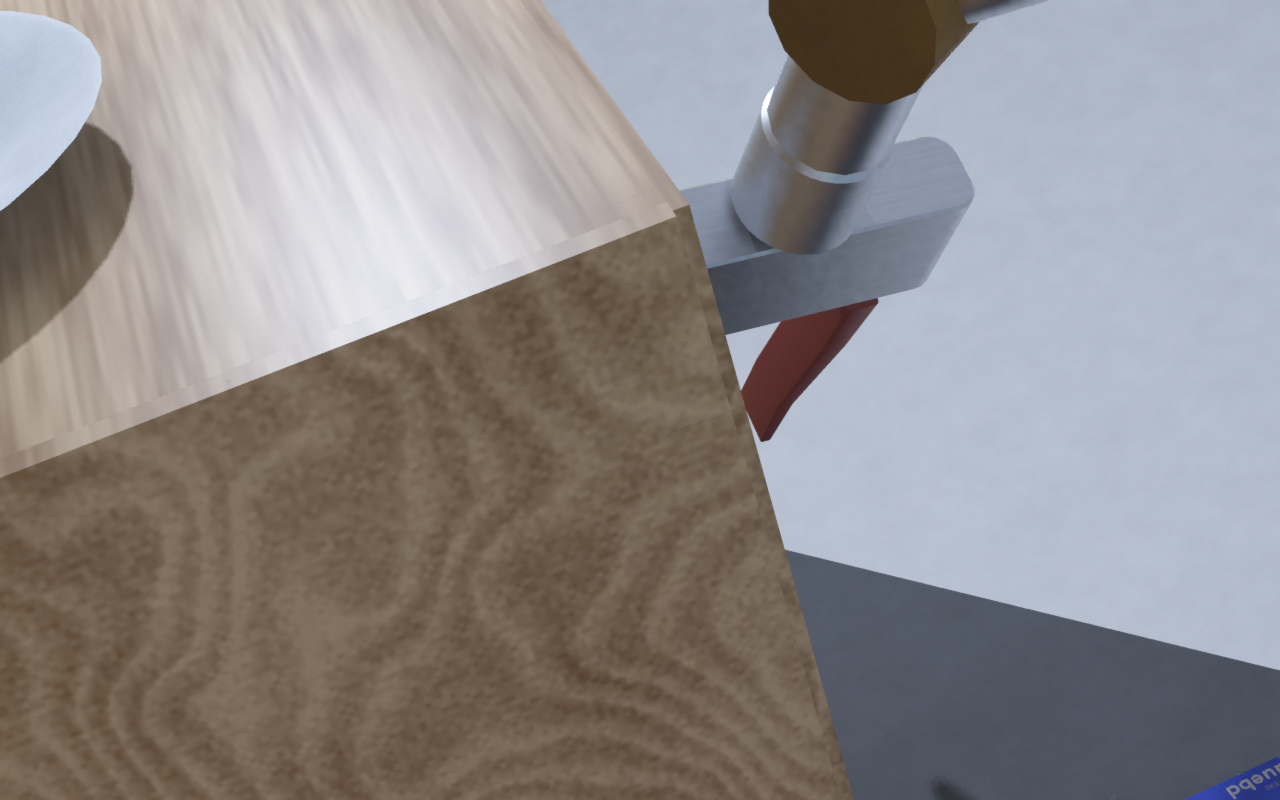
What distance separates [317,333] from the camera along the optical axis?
16.00 inches

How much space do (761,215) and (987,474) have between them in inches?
59.55

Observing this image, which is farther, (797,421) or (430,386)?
(797,421)

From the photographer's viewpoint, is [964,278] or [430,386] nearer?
[430,386]

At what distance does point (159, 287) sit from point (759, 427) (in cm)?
44.0

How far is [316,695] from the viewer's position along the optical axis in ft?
1.437

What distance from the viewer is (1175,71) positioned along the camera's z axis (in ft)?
8.816

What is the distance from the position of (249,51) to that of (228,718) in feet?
0.537

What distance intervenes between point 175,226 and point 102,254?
0.016m

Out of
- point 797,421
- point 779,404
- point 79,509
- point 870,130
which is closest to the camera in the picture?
point 79,509

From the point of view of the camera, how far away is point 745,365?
242.0 cm

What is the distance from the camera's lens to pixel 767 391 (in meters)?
0.836

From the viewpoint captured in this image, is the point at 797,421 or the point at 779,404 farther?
the point at 797,421

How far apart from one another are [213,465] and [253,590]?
0.030 metres

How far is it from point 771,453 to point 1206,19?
36.07 inches

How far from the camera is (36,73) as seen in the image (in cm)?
50.2

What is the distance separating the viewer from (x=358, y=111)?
1.558 ft

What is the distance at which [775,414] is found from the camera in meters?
0.835

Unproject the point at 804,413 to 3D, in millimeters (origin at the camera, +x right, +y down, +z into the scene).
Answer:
(172, 14, 2324)

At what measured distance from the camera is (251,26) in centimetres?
52.5

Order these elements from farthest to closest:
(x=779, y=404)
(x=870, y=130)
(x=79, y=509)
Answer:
(x=779, y=404), (x=870, y=130), (x=79, y=509)

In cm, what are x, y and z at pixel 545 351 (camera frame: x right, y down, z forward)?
(-1.8, -0.9, 41.3)

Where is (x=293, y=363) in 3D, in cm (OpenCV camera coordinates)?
(-6.2, -0.7, 39.9)
